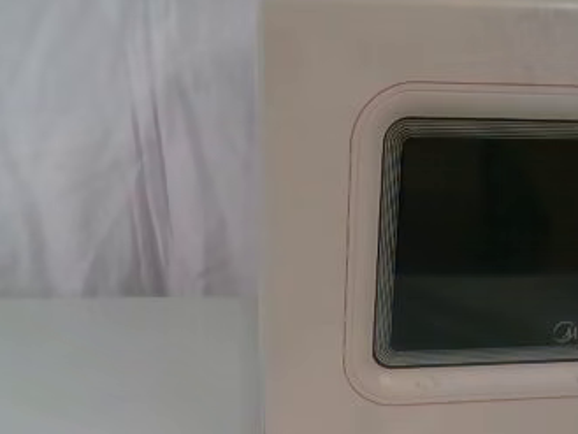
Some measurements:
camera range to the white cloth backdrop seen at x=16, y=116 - 676 millimetres
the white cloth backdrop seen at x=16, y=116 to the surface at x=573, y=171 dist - 524 millimetres
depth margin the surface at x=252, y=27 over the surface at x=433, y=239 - 329 millimetres
